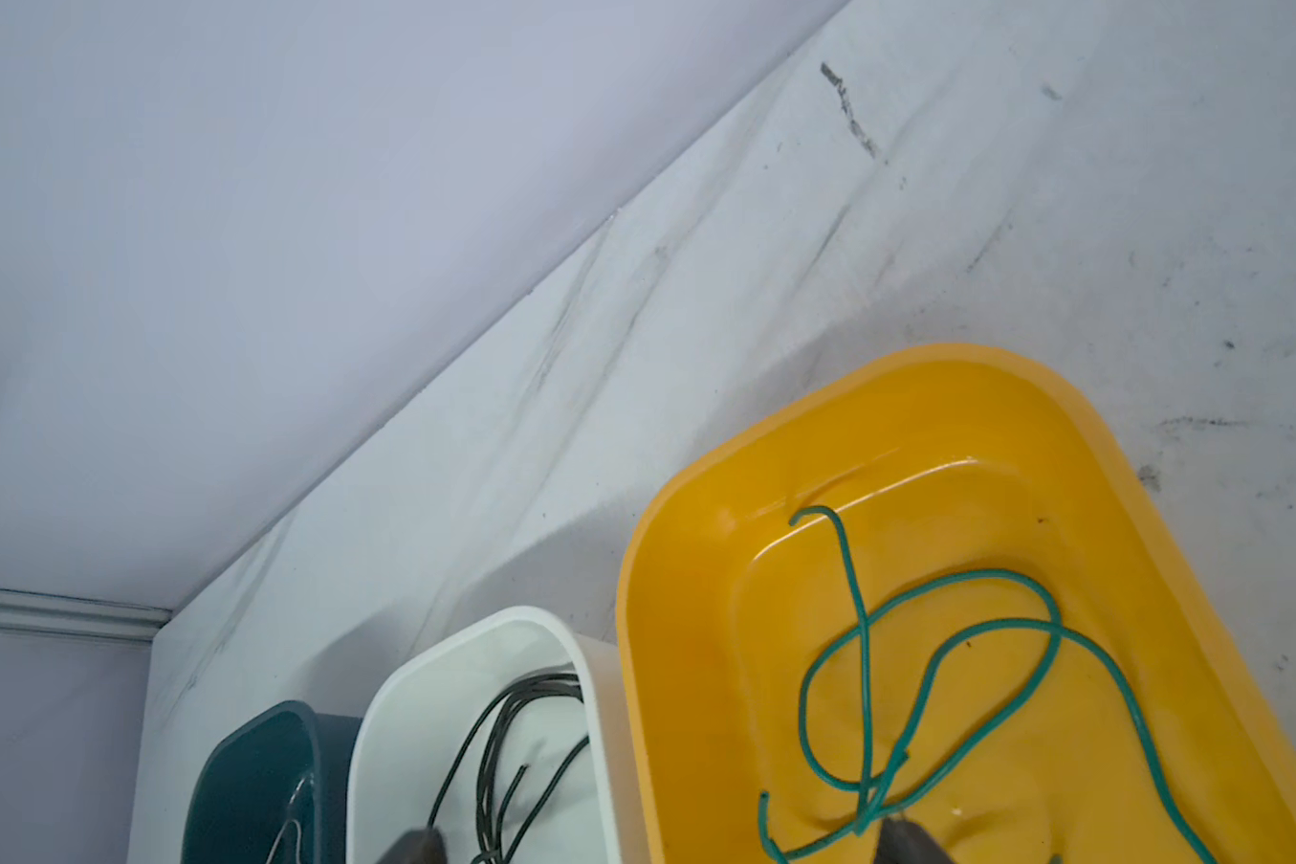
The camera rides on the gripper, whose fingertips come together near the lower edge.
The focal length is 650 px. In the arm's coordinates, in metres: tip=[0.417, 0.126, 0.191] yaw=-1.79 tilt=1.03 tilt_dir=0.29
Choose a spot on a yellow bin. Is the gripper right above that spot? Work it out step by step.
Yellow bin: pixel (967, 462)
Where the gripper would land: (956, 802)
Gap right in the image ~ 0.025 m
Gap up in the image ~ 0.106 m
Image right, in the arm's axes = (cos(yaw), sin(yaw)) = (cos(-1.79), sin(-1.79)) = (-0.217, -0.976)
Image up, in the arm's axes = (-sin(yaw), cos(yaw)) = (0.976, -0.217)
Move = gap right * image right + gap up * image up = 0.025 * (-0.217, -0.976) + 0.106 * (0.976, -0.217) = (0.098, -0.047) m
Goal = tip + move = (0.417, 0.126) + (0.098, -0.047) = (0.515, 0.079) m
Length of the move = sqrt(0.098**2 + (-0.047)**2) = 0.109 m
Lined up (within 0.02 m)? 0.109 >= 0.02, so no
